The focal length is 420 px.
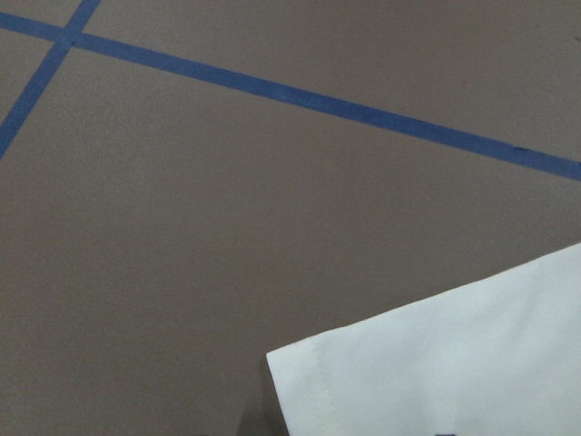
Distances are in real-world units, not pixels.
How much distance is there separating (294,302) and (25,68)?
0.182 m

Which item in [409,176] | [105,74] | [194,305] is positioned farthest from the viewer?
[105,74]

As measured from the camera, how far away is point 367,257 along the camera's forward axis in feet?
0.589

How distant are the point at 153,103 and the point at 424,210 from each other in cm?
13.9

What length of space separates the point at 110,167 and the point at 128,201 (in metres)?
0.020

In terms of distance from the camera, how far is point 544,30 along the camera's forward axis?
223mm

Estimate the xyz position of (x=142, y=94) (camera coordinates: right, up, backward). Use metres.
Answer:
(-0.073, 0.063, -0.210)

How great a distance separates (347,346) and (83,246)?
4.68 inches

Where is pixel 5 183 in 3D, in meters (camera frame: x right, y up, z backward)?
(-0.131, 0.017, -0.193)

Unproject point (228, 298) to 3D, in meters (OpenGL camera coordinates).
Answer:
(-0.026, -0.032, -0.174)

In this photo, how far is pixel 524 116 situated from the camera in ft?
0.669

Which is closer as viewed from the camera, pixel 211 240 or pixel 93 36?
pixel 211 240

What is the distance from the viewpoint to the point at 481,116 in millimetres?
204

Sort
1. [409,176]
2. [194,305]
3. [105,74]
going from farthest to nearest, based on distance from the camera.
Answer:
[105,74], [409,176], [194,305]

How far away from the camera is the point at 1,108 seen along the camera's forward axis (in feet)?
0.680

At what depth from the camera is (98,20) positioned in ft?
0.744

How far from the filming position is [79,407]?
160mm

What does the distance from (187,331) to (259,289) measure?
0.108 feet

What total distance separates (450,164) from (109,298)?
0.528 ft

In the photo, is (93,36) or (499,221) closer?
(499,221)

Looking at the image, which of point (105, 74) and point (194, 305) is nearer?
point (194, 305)

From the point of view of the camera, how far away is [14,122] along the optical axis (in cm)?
20.4

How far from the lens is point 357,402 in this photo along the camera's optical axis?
0.159 meters
